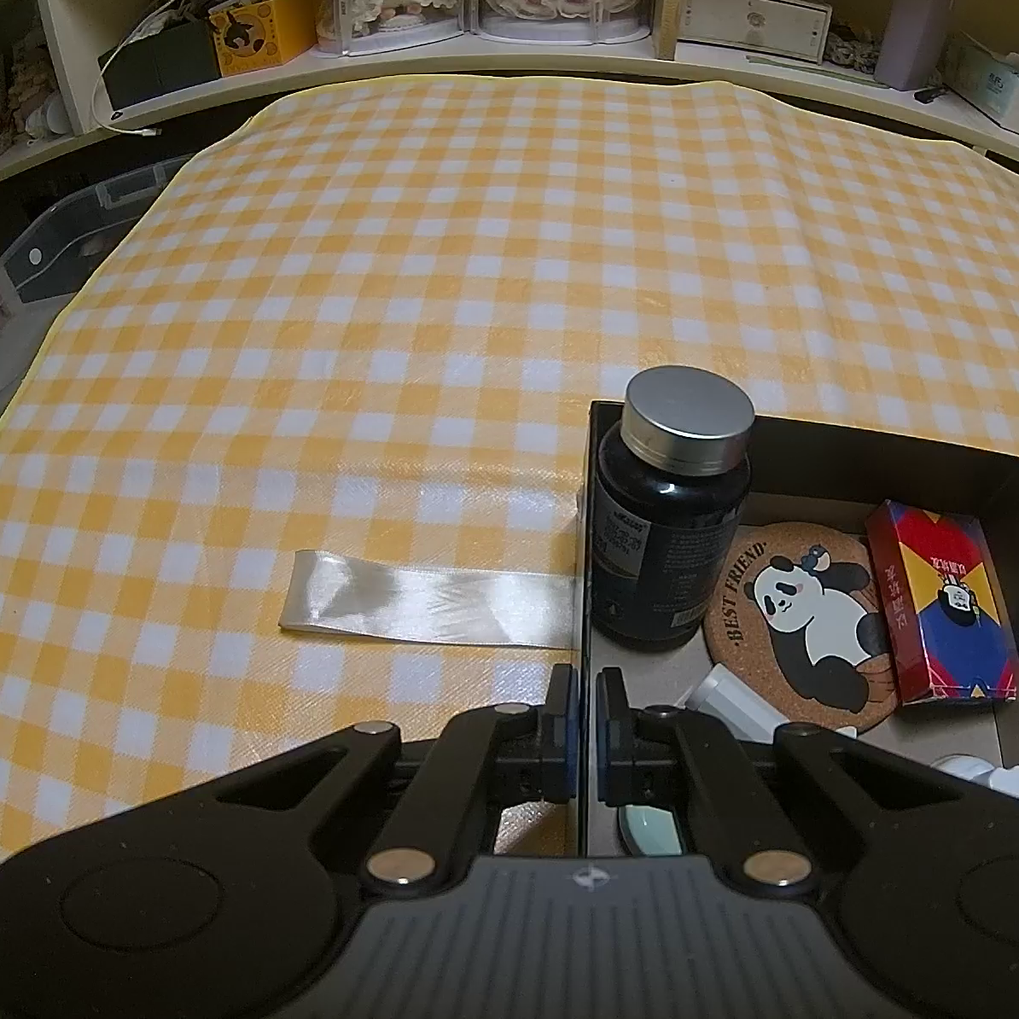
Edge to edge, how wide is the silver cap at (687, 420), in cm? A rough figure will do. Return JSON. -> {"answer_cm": 4}
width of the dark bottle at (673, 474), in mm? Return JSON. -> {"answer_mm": 47}
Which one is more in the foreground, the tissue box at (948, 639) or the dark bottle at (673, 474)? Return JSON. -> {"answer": "dark bottle"}
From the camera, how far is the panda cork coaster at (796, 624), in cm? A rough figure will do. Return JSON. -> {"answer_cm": 25}
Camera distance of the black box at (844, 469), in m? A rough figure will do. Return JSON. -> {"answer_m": 0.25}
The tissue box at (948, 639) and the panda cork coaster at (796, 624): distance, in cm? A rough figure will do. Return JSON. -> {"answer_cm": 7}
